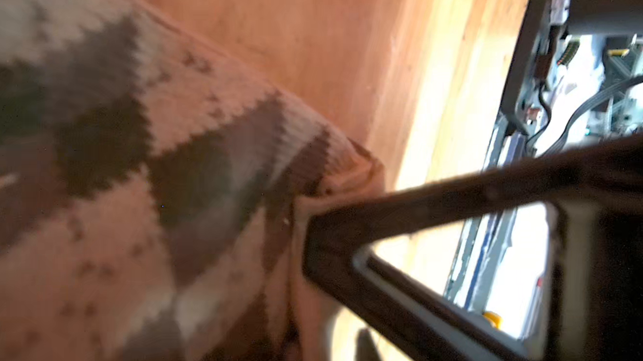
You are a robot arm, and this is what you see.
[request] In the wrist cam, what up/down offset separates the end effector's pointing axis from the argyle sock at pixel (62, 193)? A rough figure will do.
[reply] 0.06m up
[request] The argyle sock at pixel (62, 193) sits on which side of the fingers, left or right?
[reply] left
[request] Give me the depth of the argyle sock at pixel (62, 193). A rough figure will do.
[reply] 0.05m
